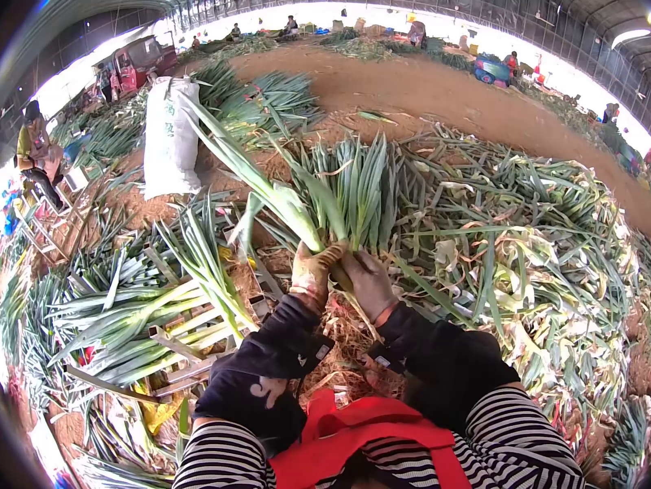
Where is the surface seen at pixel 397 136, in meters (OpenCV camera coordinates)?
(0.500, -0.769, 1.613)

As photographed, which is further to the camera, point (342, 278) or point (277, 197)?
point (342, 278)

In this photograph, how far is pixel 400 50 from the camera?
12.302 feet

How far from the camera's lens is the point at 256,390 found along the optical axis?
291mm

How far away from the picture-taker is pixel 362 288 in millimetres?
386

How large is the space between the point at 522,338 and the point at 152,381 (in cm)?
141.1

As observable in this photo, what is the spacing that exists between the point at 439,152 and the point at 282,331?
160.5 cm

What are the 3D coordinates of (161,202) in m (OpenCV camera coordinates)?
(-1.054, -0.265, 1.335)

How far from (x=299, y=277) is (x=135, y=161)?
2441 mm

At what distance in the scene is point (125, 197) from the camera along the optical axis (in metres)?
1.38

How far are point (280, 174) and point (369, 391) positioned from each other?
120.0 cm

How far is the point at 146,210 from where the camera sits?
51.24 inches

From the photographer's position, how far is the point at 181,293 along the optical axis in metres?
0.73

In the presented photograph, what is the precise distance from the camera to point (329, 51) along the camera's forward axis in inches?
145.05

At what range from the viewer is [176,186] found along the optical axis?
1.31 m

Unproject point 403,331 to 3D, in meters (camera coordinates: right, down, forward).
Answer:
(0.116, 0.132, 0.350)

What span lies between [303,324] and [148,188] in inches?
61.23

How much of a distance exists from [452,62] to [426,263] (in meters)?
4.80

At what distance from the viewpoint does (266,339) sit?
0.33 m
